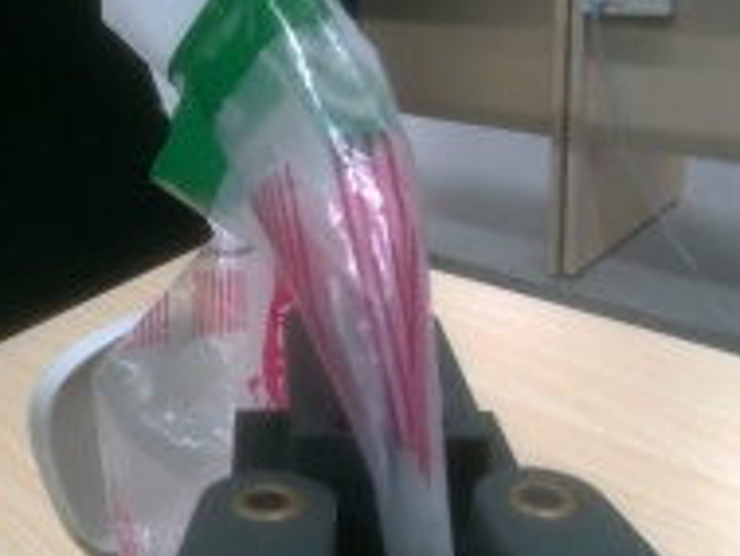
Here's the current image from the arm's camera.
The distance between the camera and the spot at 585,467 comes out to 47 cm.
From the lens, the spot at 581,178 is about 194 cm away.
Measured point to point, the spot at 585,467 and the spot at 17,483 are 32 cm apart.
